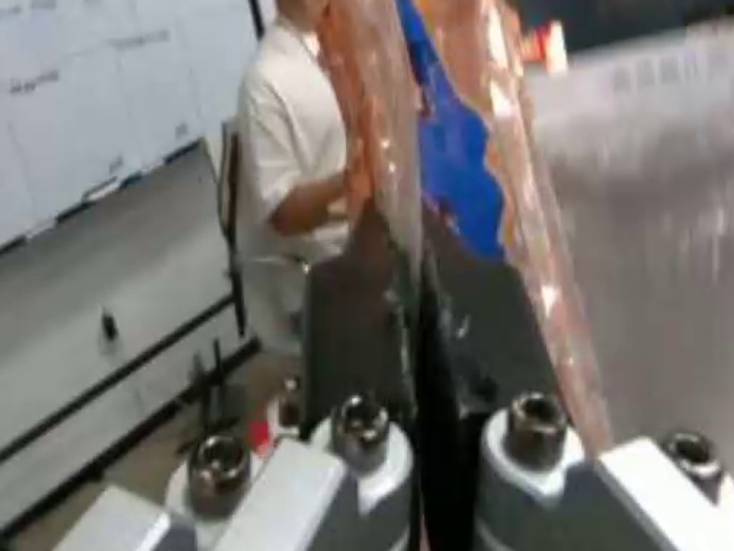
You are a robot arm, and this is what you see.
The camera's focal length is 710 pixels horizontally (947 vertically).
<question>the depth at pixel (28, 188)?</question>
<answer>About 251 centimetres.</answer>
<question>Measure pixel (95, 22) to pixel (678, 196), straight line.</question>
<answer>About 268 centimetres.</answer>
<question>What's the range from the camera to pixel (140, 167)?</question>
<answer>About 282 centimetres.</answer>
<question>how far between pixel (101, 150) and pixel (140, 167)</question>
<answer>About 17 centimetres.</answer>
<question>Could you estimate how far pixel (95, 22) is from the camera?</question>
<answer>About 266 centimetres.</answer>
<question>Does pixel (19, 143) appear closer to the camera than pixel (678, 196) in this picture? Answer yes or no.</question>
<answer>No.</answer>
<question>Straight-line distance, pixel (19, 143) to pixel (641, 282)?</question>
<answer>About 256 centimetres.</answer>
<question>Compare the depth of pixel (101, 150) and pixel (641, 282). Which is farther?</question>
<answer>Pixel (101, 150).</answer>
